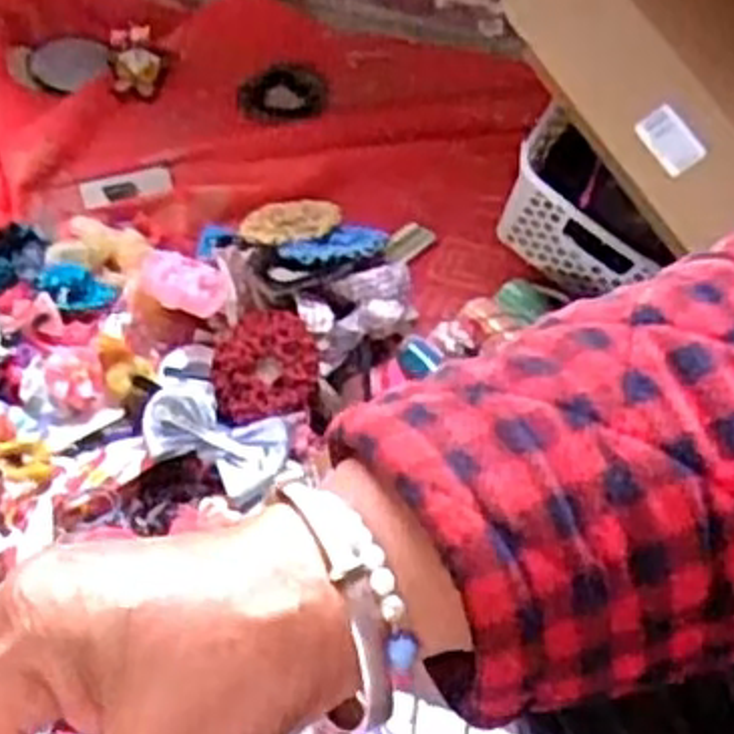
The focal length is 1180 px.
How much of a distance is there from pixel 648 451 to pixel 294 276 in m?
0.750

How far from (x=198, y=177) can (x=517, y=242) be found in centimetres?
35.0

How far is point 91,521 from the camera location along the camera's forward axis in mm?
887

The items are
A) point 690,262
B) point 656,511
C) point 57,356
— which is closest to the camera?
point 656,511

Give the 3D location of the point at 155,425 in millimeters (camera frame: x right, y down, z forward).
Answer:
(-162, 45, 901)

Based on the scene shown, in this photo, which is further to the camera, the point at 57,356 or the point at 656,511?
the point at 57,356

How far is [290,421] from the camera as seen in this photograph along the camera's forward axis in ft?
3.095

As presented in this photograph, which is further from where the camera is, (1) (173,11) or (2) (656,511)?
(1) (173,11)

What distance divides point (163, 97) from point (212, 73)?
0.061 meters

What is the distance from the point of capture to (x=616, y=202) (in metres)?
1.032

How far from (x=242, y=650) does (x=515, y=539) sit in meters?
0.067

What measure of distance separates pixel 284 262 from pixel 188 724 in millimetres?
822

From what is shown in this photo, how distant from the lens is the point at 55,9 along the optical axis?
145.3cm

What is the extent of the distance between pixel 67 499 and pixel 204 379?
0.167m

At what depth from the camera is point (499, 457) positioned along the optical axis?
276 millimetres

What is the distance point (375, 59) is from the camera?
1.329 meters

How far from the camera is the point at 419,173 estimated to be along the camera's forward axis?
122.0cm

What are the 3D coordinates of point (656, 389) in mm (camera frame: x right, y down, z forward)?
(71, 6, 292)

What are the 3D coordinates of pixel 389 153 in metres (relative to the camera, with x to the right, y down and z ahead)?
(0.022, -0.217, 1.218)

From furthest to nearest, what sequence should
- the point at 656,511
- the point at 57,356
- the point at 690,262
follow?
the point at 57,356
the point at 690,262
the point at 656,511

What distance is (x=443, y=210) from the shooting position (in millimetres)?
1223

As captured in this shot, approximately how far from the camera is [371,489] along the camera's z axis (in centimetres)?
27.6
